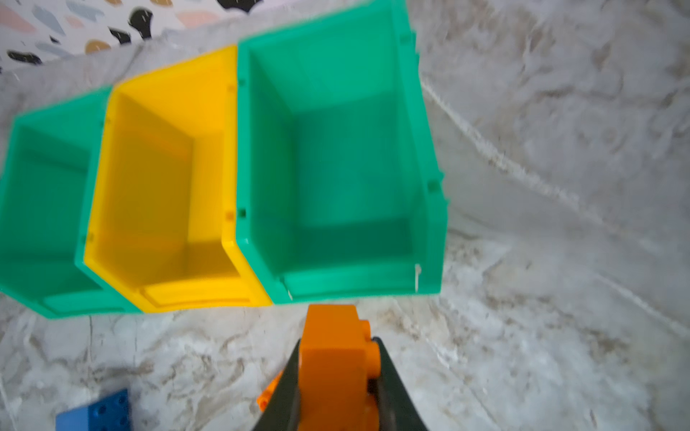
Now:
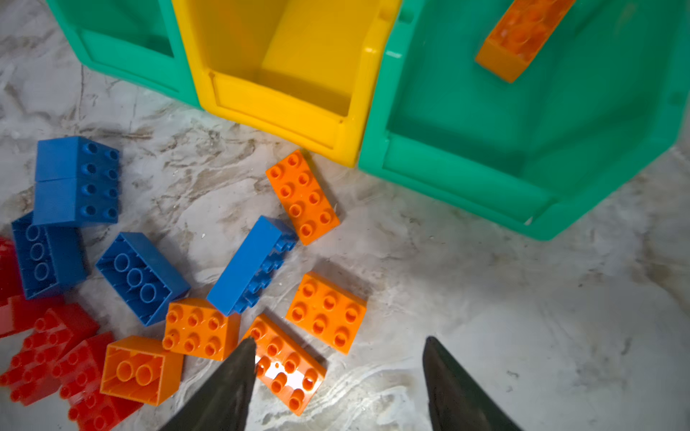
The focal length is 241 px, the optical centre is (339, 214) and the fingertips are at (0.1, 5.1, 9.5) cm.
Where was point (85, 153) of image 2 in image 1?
[95, 418]
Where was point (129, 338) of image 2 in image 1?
out of view
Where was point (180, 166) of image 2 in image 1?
[181, 396]
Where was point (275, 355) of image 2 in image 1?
out of view
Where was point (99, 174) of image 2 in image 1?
[110, 427]
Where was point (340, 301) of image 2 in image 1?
out of view
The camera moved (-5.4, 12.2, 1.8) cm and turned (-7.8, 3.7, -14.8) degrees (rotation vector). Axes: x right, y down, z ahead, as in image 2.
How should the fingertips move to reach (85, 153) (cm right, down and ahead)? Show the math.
Same point in image 1: (95, 418)
Lens distortion: small, but non-square pixels can throw off triangulation
Depth ≈ 19.5 cm
Right of the camera ≈ -20.6 cm
Down from the camera ≈ -4.6 cm
Offset = (right, down, depth) - fingertips = (-20.6, -4.6, 19.5) - (0.1, 5.1, 9.5) = (-20.7, -9.7, 10.0) cm
Is that point where the fingertips would close? no
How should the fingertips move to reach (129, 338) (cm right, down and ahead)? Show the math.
Same point in image 1: out of view, so can't triangulate
Depth ≈ 19.2 cm
Right of the camera ≈ -16.7 cm
Down from the camera ≈ 9.3 cm
Offset = (right, down, depth) - fingertips = (-16.7, 9.3, 19.2) - (0.1, 5.1, 9.5) = (-16.8, 4.2, 9.7) cm
Is that point where the fingertips would close? no
